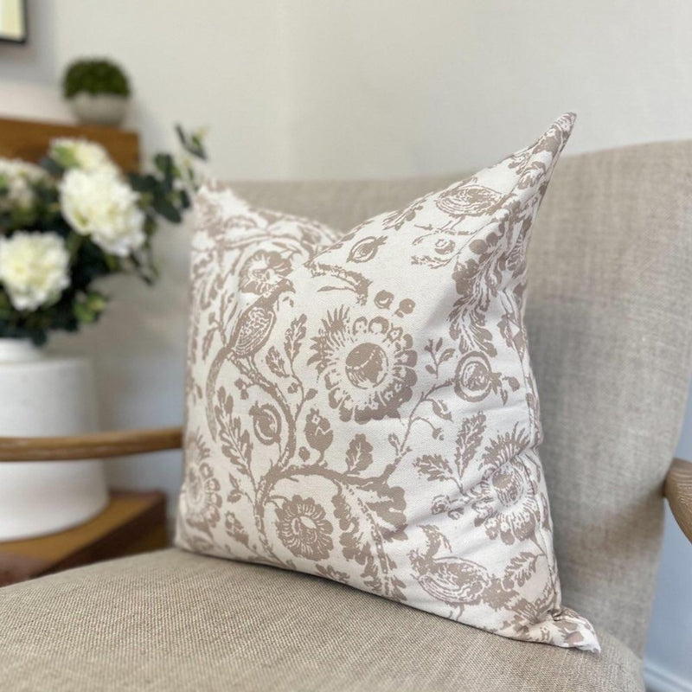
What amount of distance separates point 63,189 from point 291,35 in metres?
0.74

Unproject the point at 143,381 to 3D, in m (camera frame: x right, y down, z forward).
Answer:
(-0.43, 0.08, 1.44)

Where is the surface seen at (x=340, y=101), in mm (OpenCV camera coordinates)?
(-12, -501, 1406)

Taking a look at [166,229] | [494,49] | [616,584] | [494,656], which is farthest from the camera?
[166,229]

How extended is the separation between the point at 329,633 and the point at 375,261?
302 millimetres

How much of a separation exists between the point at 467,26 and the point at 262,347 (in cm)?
77

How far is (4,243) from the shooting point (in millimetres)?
993

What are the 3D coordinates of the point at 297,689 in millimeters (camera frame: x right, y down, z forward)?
(-33, 238, 474)

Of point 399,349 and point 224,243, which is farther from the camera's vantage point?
point 224,243

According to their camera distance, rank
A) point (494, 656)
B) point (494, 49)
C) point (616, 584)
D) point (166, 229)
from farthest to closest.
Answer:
point (166, 229) → point (494, 49) → point (616, 584) → point (494, 656)

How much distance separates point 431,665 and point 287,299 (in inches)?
12.4

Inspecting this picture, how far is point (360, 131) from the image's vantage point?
1367 mm

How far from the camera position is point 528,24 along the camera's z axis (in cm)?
101

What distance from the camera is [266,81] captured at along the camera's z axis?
1534 mm

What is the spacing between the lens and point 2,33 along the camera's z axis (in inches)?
46.9

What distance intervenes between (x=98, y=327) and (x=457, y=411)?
103 centimetres

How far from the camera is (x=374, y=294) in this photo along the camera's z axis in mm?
557

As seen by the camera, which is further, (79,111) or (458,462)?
(79,111)

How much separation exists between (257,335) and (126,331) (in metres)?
0.89

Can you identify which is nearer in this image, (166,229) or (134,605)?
(134,605)

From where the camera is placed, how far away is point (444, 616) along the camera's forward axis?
0.56 m

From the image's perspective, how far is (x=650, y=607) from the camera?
0.68m

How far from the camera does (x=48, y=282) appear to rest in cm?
98
